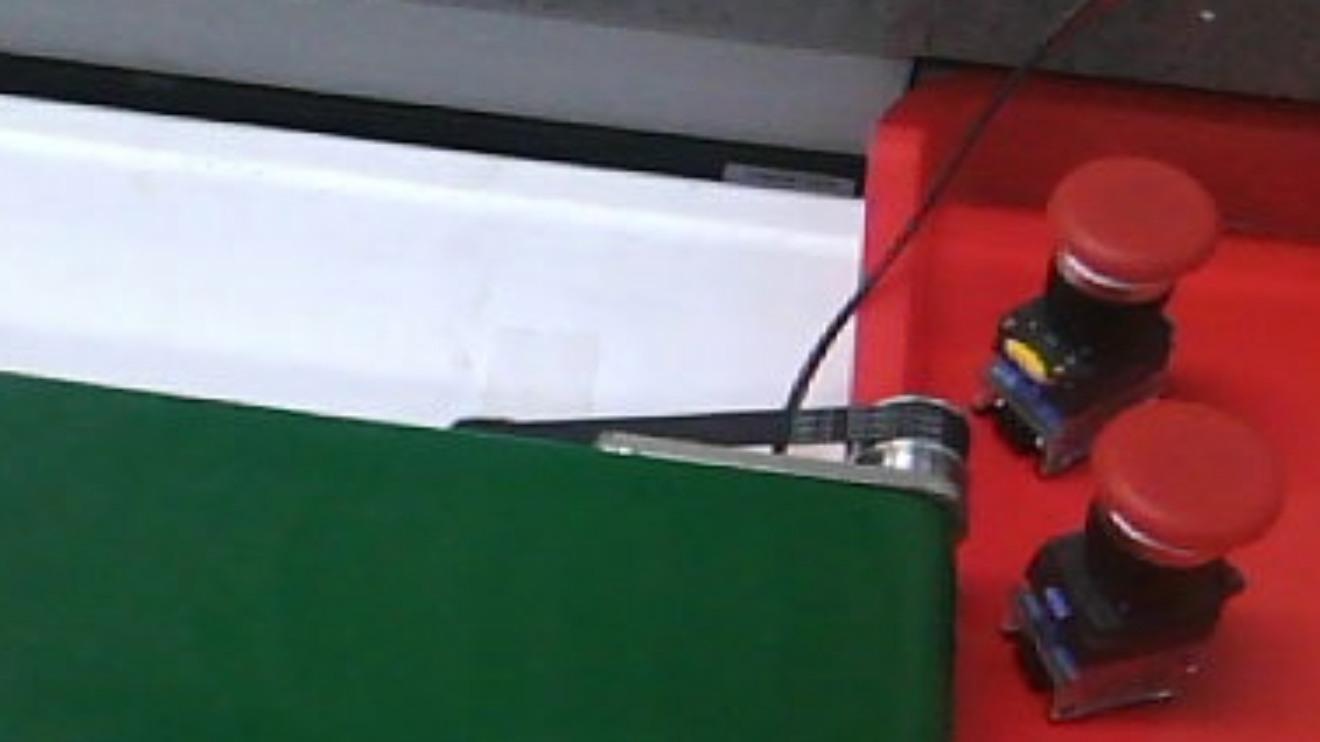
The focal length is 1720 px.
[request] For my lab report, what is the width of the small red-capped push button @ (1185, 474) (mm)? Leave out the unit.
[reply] 37
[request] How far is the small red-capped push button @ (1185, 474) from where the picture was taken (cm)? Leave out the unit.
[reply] 36
